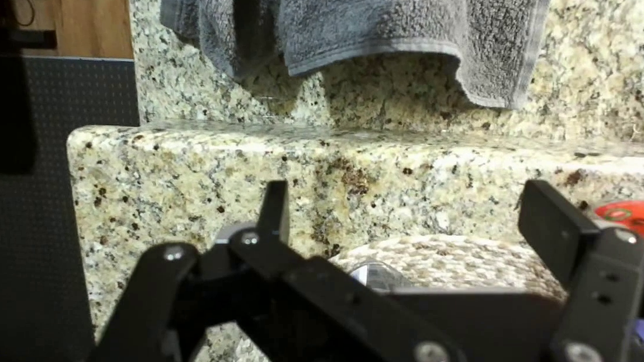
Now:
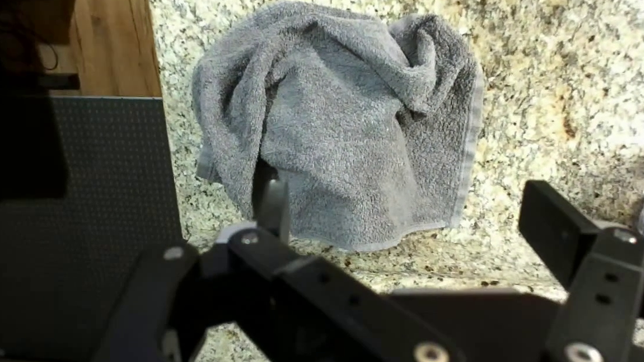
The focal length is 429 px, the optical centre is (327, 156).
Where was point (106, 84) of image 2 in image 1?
[86, 43]
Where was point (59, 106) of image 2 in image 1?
[32, 67]
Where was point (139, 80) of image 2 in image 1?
[122, 40]
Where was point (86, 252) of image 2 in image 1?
[52, 239]
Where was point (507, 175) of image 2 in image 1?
[594, 29]
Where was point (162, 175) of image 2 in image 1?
hidden
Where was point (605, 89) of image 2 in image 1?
out of view
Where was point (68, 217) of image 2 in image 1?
[34, 197]
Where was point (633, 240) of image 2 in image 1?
on the gripper
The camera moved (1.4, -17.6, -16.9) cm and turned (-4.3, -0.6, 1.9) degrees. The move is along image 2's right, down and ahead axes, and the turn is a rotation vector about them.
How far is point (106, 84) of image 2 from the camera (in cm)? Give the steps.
Same point in image 1: (86, 43)
Lens distortion: small
Corrected for the turn = (86, 43) rotated by (4.3, 0.6, -1.9) degrees = (82, 17)
Parallax in y = 17 − 84 = -67 px
Pixels from centre = 17 − 156 = -139 px
Depth = (focal length × move down − pixels from centre × move ahead) / parallax = (429 × (-17.6) − (-139) × (-16.9)) / (-67) = (-7550.4 − 2349.1) / (-67) = -9899.5 / (-67) = 147.8 cm
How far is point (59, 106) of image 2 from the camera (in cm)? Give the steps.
Same point in image 1: (32, 67)
Lens distortion: small
Corrected for the turn = (32, 67) rotated by (4.3, 0.6, -1.9) degrees = (30, 44)
Parallax in y = 44 − 106 = -62 px
Pixels from centre = 44 − 156 = -112 px
Depth = (focal length × move down − pixels from centre × move ahead) / parallax = (429 × (-17.6) − (-112) × (-16.9)) / (-62) = (-7550.4 − 1892.8) / (-62) = -9443.2 / (-62) = 152.3 cm
